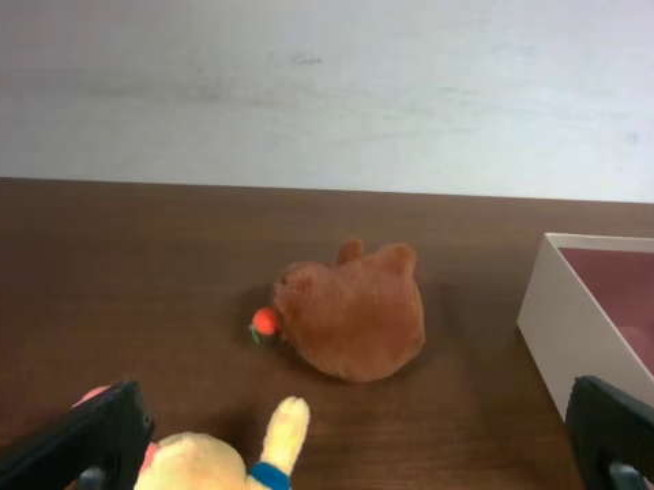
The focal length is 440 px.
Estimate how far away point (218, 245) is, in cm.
47.7
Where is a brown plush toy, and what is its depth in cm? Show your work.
Position in the image: (348, 317)
Edges: (293, 264), (423, 344)
Apparent size = √((423 − 293)² + (344 − 264)²) = 153 px
Physical size ≈ 11.0 cm
Distance from the camera = focal length × physical size ÷ apparent size = 440 × 11.0 ÷ 153 = 31.6 cm
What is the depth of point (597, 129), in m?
0.601
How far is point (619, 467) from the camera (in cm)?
8.2
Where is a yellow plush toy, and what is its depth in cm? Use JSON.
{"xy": [195, 463], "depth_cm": 19.8}
